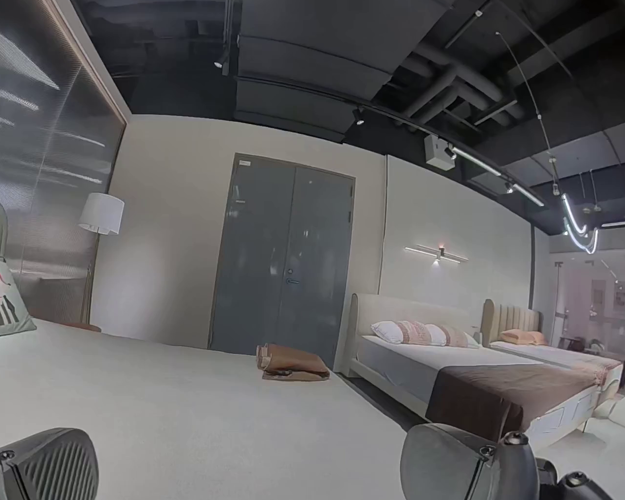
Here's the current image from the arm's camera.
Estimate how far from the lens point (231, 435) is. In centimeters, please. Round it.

About 49 cm.

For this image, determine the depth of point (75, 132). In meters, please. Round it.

Around 1.67 m.

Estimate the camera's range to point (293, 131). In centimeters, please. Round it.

Roughly 320 cm.

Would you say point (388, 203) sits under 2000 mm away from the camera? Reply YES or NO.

NO

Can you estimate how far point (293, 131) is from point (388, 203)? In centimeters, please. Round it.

The distance is about 145 cm.

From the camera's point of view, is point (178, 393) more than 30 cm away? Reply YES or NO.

YES

